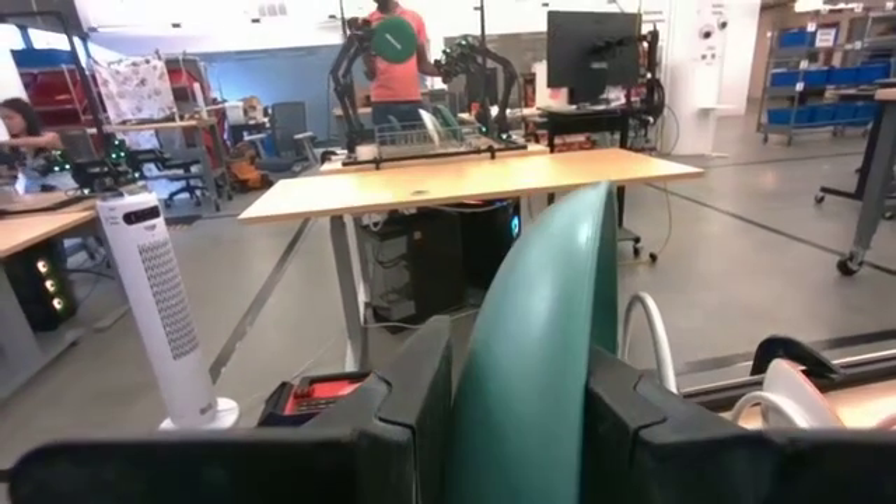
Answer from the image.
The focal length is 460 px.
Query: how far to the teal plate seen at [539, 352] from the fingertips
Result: ~3.0 centimetres.
